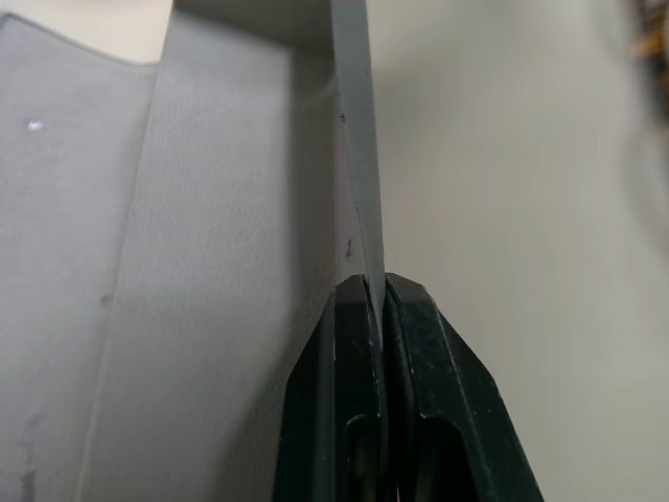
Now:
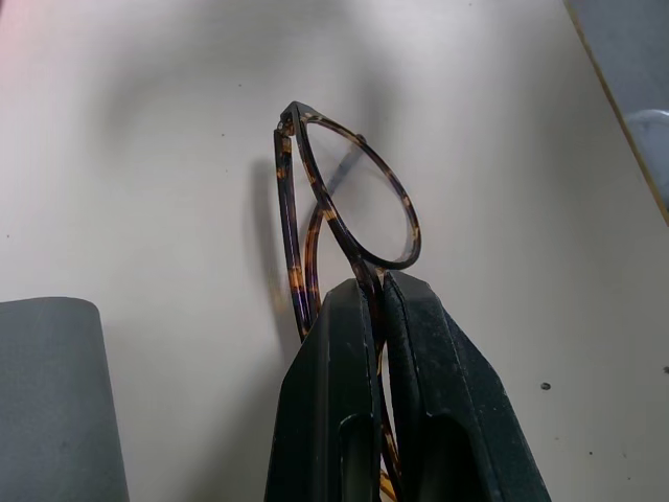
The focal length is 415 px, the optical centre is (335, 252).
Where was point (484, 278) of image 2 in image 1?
out of view
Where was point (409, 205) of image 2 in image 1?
out of view
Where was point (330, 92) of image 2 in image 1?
out of view
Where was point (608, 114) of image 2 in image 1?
out of view
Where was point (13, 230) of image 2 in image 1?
out of view
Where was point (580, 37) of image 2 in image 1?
out of view
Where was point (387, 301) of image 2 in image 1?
on the gripper
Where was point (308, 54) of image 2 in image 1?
out of view
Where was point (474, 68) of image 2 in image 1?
out of view
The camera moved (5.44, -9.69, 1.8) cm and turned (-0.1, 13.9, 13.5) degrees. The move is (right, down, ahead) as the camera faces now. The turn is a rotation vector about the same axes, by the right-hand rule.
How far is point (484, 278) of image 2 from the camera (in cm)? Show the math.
In image 1: out of view, so can't triangulate
Estimated depth ≈ 12.7 cm
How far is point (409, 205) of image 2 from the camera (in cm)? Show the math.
In image 1: out of view, so can't triangulate
Estimated depth ≈ 13.9 cm
